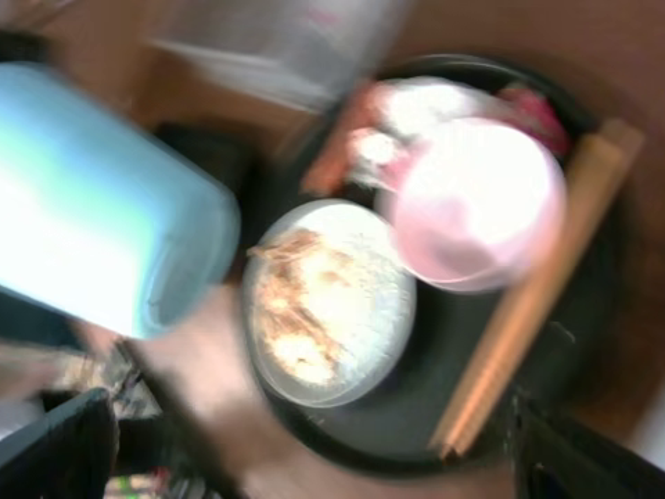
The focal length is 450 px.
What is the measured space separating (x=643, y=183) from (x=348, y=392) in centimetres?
26.4

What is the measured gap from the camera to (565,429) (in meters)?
0.078

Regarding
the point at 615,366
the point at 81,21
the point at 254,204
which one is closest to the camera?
the point at 615,366

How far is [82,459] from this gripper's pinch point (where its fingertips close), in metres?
0.043

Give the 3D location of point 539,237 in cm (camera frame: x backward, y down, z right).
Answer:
(-29.8, -0.8, 13.3)

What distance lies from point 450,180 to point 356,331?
0.151m

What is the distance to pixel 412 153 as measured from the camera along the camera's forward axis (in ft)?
1.312

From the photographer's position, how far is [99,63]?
836 mm

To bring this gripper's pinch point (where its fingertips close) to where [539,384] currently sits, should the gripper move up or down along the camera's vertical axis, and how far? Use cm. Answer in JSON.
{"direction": "down", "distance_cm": 5.6}

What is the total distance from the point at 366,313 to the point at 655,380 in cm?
20.4

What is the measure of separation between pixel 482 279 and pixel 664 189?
124 mm

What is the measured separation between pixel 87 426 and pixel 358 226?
35.3 centimetres

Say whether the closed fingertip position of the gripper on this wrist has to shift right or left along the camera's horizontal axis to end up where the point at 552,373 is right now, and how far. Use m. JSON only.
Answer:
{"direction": "right", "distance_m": 0.150}

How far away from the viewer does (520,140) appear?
308 mm

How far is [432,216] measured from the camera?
14.72 inches

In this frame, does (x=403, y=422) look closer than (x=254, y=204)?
Yes

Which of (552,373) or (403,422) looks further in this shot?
(403,422)

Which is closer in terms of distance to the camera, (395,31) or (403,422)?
(403,422)

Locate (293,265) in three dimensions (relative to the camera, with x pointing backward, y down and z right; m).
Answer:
(-0.448, 0.016, -0.040)

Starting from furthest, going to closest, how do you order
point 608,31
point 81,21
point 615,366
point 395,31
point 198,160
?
point 81,21
point 198,160
point 395,31
point 608,31
point 615,366

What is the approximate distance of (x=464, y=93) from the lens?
0.376 m

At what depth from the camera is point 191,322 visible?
566 millimetres

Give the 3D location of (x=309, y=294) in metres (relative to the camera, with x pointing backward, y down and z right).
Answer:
(-0.428, 0.043, -0.022)

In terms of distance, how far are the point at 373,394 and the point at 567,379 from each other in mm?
149

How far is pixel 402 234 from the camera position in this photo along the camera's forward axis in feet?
1.166

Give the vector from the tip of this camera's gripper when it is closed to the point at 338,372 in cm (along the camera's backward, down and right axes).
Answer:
(-30.7, 7.4, 1.1)

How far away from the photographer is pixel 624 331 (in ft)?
0.946
